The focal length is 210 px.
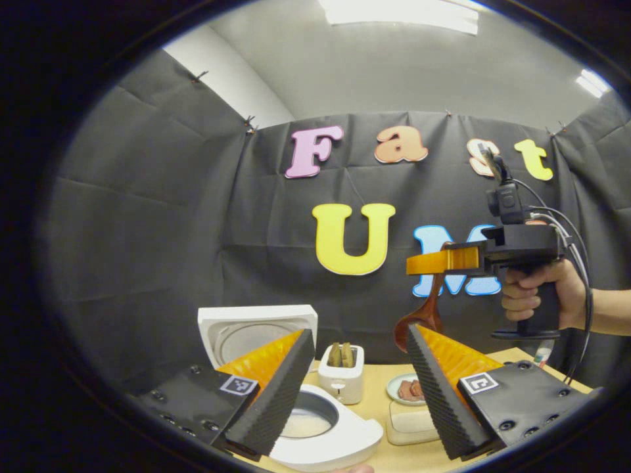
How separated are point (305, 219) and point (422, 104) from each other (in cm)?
248.9

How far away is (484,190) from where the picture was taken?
66.9 cm

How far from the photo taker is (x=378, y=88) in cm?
191.1

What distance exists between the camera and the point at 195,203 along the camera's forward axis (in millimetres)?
892

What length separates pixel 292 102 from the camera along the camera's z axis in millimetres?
2420

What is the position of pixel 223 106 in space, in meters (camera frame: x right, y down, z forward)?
(-0.621, -0.897, 0.975)

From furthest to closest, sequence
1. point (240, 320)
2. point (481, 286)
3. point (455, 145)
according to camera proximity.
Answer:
point (455, 145), point (481, 286), point (240, 320)

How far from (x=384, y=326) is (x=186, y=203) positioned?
3.486 feet

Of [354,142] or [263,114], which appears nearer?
[354,142]

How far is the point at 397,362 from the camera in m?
0.717

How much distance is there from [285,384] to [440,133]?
117.2 cm

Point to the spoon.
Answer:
[422, 318]

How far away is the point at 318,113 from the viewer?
8.498 ft

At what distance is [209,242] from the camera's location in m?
0.958

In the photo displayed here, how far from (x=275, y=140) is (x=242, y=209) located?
1.710 feet

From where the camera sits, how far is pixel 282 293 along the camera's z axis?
35.62 inches

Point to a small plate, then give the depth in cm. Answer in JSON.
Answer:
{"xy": [393, 390], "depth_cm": 50.4}

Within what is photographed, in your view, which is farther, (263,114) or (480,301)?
(263,114)

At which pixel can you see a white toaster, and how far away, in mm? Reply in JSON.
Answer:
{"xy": [342, 372], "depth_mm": 483}

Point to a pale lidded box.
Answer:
(409, 421)

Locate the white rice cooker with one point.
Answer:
[323,426]

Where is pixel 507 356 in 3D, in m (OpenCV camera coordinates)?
(0.825, 0.634, 0.486)
